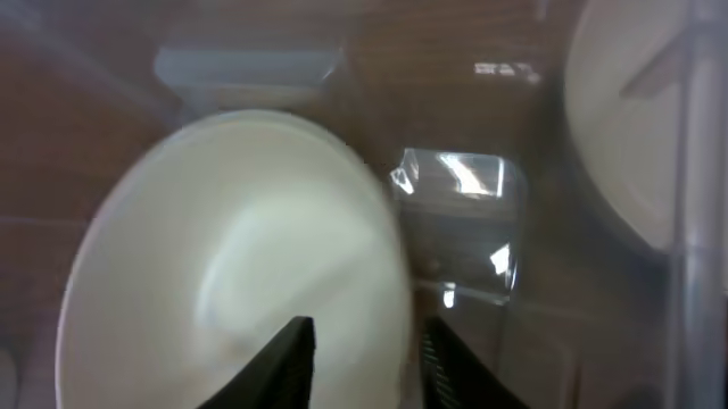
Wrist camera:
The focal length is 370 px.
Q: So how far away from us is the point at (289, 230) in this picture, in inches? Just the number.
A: 8.0
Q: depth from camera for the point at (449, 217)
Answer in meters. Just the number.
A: 0.208
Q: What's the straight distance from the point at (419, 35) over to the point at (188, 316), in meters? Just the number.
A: 0.220
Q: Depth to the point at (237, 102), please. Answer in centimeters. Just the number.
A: 26.8
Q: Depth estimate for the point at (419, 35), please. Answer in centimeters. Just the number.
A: 23.7
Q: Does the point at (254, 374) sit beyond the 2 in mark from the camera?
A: Yes.
